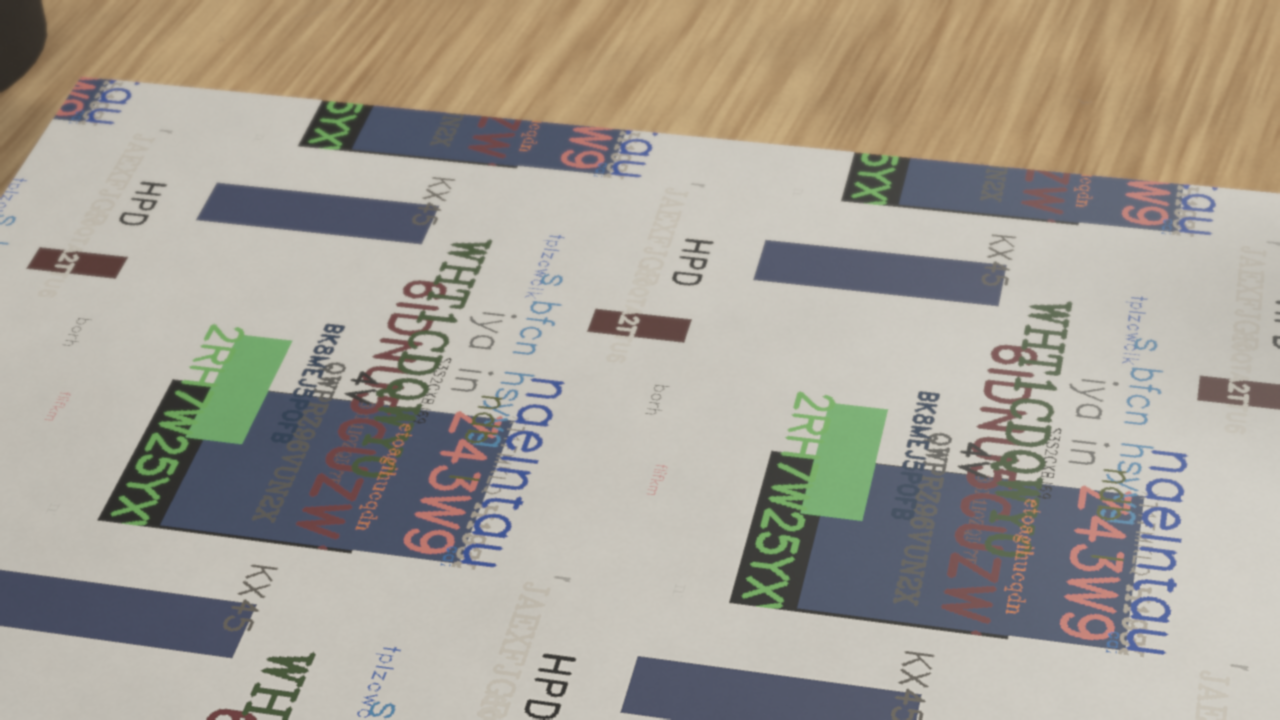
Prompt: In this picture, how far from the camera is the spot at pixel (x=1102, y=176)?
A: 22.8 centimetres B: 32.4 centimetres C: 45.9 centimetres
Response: C

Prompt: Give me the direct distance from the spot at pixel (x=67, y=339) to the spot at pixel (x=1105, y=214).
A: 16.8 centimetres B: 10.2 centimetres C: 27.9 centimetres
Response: A

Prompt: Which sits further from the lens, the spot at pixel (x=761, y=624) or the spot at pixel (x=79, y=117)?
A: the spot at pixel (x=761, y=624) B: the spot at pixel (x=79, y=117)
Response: B

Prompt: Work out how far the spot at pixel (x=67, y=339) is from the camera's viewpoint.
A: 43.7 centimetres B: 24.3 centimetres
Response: A

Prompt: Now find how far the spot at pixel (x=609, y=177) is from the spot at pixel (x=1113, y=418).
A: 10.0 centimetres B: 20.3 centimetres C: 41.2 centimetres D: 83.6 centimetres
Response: A

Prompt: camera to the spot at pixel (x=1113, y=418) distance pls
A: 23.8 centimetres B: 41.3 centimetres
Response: B

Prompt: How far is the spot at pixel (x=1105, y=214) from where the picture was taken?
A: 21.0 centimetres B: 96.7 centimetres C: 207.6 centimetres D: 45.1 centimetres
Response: D

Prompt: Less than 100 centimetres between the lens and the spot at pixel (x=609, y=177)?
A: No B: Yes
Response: B

